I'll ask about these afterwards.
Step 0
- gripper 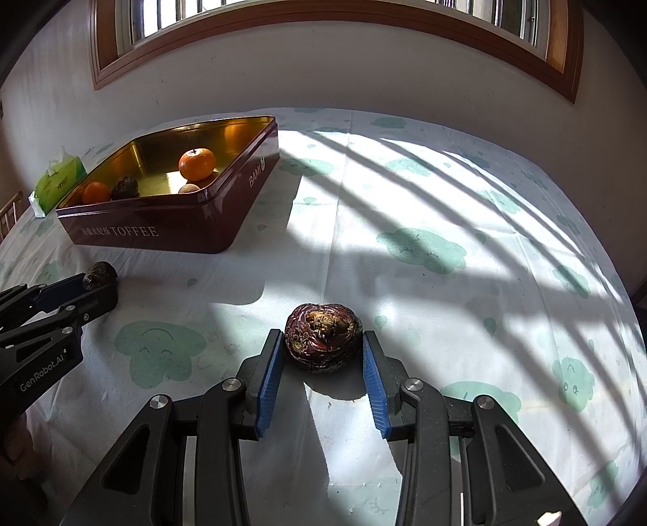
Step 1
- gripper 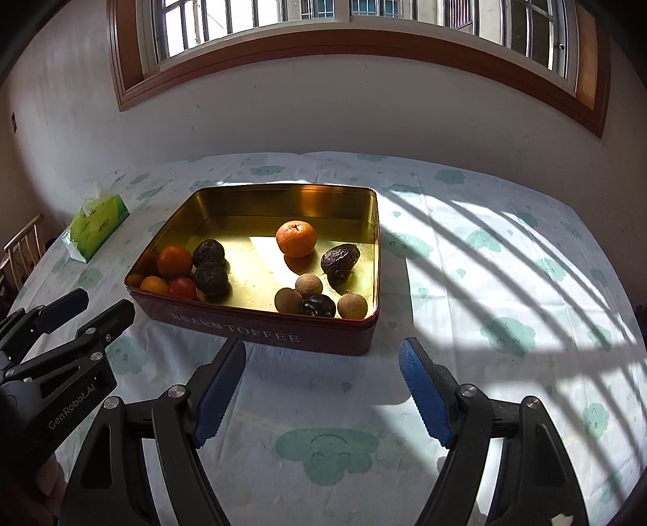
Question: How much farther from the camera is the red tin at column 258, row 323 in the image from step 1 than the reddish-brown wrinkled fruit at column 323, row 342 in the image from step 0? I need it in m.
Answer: 0.068 metres

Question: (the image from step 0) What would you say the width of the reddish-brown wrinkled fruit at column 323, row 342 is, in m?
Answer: 0.035 metres

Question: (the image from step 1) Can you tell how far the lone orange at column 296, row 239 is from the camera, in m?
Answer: 0.245 metres

